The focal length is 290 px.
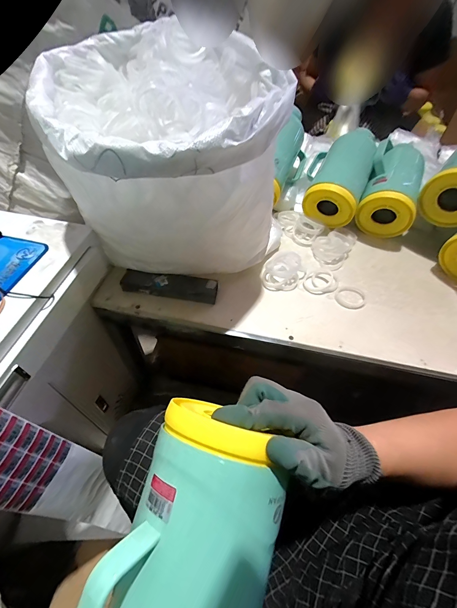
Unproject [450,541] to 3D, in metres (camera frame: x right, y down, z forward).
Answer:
(0.179, 0.191, 0.232)

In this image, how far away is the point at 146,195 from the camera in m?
0.411

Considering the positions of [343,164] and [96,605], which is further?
[343,164]

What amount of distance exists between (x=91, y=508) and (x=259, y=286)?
1.831ft

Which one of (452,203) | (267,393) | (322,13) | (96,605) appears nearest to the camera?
(96,605)

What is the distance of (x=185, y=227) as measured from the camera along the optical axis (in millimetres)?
466

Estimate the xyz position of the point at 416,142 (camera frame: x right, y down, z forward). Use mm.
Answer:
(998, -862, 1533)

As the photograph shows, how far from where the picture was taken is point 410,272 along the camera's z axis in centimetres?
75.9

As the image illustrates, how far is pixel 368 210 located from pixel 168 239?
623 millimetres

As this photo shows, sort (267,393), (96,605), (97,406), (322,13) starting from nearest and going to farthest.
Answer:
(96,605) → (267,393) → (97,406) → (322,13)

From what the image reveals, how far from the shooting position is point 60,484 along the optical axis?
1.601 ft

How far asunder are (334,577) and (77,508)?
1.473 feet

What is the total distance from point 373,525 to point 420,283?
22.69 inches

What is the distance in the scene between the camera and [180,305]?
0.614 metres

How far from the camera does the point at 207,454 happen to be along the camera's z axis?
23.7 centimetres

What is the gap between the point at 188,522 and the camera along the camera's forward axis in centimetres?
22.7

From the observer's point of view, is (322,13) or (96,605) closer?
(96,605)

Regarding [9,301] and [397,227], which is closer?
[9,301]

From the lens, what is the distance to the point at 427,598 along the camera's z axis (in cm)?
21.3

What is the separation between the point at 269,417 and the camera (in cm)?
26.1

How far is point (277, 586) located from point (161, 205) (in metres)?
0.537

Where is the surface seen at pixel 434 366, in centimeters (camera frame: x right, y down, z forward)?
(40.3, 12.3, 56.3)

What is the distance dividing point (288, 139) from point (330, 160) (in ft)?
0.415
